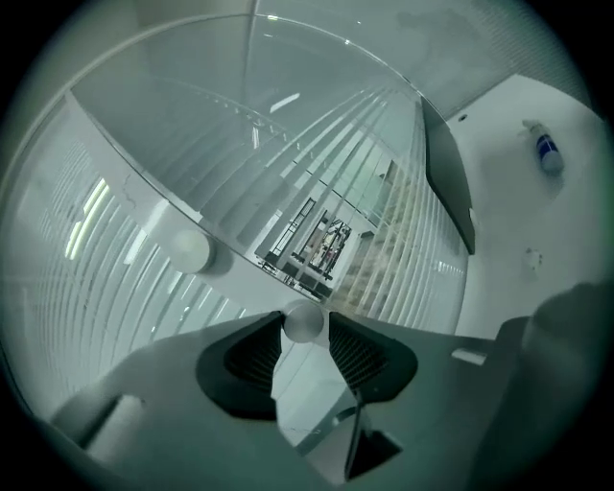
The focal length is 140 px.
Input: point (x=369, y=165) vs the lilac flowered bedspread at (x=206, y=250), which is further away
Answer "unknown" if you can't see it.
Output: unknown
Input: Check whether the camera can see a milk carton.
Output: No
